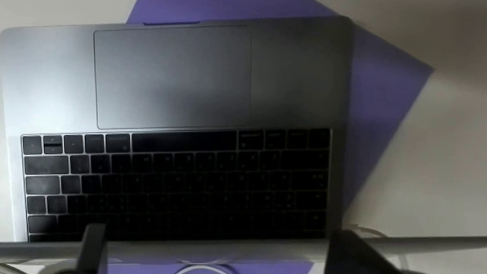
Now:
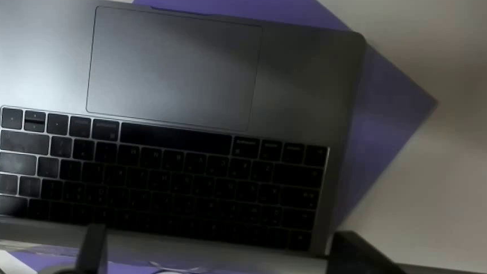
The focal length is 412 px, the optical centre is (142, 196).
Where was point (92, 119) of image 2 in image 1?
[104, 135]
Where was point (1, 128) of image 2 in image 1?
[24, 155]
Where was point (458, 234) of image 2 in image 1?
[473, 193]
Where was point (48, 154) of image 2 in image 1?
[69, 173]
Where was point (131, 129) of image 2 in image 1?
[141, 139]
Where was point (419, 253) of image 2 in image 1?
[437, 217]
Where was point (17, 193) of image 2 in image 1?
[46, 212]
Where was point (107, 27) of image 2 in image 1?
[106, 49]
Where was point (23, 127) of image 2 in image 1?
[44, 151]
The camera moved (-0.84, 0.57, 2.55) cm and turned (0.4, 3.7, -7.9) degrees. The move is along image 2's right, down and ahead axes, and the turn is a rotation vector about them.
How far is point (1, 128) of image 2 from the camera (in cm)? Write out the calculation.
Match in image 1: (24, 155)
Lens distortion: small
Without the rotation = (24, 155) rotated by (-0.4, -3.7, 7.9) degrees = (2, 139)
Disparity in y = 139 - 128 = 11 px
Pixels from centre = 139 - 196 = -57 px
Depth = (focal length × move down - pixels from centre × move ahead) / disparity = (412 × 0.57 - (-57) × 2.55) / 11 = (234.84 - (-145.35)) / 11 = 380.19 / 11 = 34.6 cm
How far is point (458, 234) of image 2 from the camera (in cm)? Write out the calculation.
Match in image 1: (473, 193)
Lens distortion: small
Without the rotation = (473, 193) rotated by (-0.4, -3.7, 7.9) degrees = (429, 238)
Disparity in x = 429 - 458 = -29 px
Pixels from centre = 429 - 142 = 287 px
Depth = (focal length × move right - pixels from centre × move ahead) / disparity = (412 × (-0.84) - 287 × 2.55) / (-29) = (-346.08 - 731.85) / (-29) = -1077.93 / (-29) = 37.2 cm
